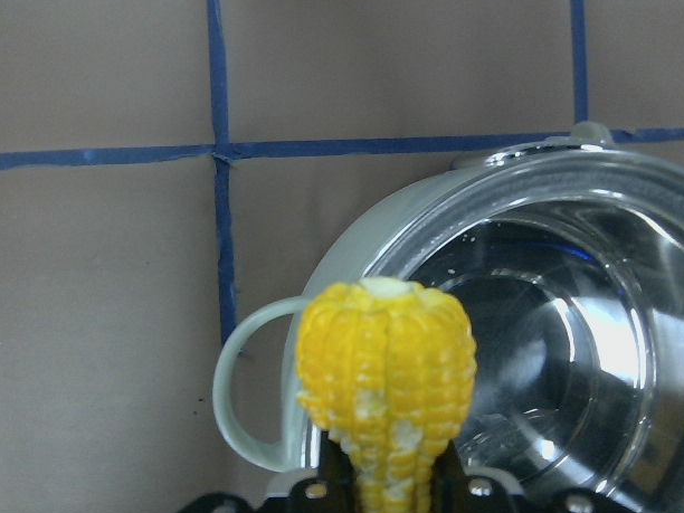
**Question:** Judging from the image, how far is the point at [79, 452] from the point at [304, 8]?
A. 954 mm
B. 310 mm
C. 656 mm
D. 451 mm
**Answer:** B

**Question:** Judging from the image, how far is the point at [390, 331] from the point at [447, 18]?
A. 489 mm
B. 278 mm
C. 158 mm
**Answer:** B

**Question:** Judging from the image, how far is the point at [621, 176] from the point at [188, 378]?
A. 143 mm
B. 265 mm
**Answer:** B

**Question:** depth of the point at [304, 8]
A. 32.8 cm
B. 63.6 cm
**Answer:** A

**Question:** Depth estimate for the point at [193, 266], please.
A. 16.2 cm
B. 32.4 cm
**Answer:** B

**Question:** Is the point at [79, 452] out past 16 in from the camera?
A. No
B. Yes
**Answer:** A

